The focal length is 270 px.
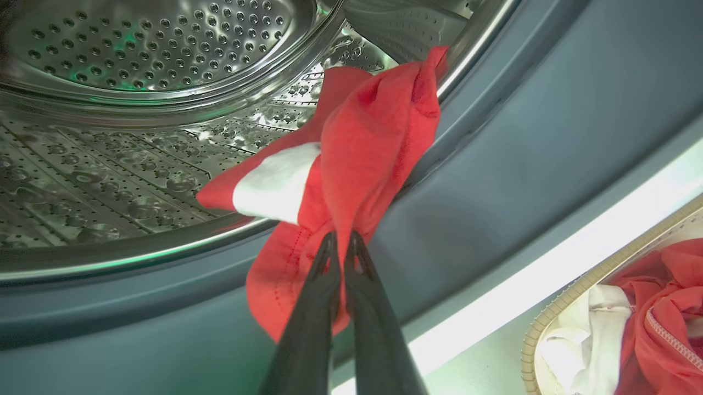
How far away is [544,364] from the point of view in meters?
0.234

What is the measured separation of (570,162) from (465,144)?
0.050m

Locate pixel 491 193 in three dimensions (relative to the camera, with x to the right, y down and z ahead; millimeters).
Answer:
(70, 1, 133)

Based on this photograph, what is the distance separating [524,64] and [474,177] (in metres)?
0.060

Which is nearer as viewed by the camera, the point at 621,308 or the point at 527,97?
the point at 527,97

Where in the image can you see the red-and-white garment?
(373, 137)

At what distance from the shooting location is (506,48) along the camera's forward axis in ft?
0.438

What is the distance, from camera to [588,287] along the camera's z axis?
0.760 feet

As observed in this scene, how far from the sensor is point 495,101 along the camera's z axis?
5.52 inches

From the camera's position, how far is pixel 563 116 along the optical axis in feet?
0.376

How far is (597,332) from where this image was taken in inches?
8.78

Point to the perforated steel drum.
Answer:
(138,54)

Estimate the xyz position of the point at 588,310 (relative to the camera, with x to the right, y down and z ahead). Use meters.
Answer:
(0.217, 0.109, 0.236)

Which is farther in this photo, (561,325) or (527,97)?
(561,325)

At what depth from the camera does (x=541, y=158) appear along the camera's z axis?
120mm

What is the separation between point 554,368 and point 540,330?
3.2 cm

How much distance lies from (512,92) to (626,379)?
0.838 feet

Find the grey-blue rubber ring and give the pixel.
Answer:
(522, 137)

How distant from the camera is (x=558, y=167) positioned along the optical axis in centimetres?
11.3
